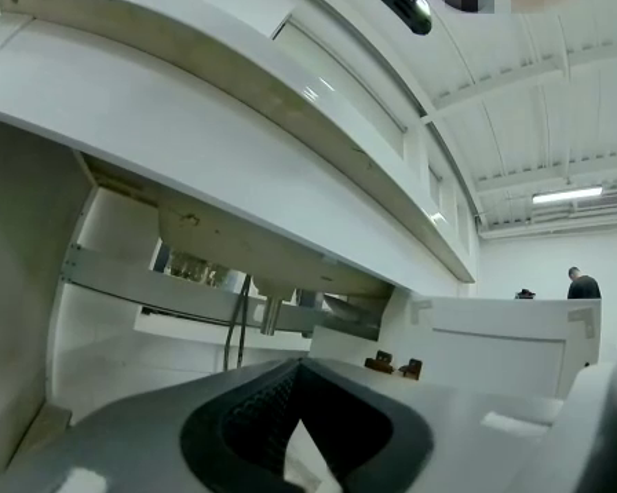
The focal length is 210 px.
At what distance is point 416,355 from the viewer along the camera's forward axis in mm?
279

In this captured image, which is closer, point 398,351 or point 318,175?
point 318,175

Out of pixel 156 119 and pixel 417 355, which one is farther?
pixel 417 355

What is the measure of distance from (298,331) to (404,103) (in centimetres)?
225.3

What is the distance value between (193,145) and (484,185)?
397.7 cm

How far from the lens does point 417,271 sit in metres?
0.331

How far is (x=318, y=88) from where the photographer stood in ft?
0.513

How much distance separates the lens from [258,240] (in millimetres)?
226

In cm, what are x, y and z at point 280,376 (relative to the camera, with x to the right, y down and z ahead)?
(-1.2, 5.8, 8.3)

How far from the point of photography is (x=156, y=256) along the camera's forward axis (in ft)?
1.525

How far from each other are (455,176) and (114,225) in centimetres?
351.5

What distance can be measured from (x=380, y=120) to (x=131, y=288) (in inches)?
83.13

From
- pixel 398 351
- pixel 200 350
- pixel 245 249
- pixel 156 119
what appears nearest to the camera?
pixel 156 119

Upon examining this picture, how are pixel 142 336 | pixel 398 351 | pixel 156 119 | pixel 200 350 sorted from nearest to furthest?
pixel 156 119 < pixel 398 351 < pixel 142 336 < pixel 200 350

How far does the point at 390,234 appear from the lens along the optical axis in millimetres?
276

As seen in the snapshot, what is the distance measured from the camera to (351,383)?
0.075m

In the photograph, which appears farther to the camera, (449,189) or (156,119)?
(449,189)

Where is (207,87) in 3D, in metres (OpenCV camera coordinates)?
(-0.078, -0.126, 0.131)

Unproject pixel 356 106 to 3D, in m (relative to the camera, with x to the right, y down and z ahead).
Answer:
(0.382, -1.109, 1.467)

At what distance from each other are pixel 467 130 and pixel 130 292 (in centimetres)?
331.1

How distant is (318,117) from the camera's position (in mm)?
161

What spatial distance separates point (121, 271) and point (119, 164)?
0.429m

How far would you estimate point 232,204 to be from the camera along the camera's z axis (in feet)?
0.460
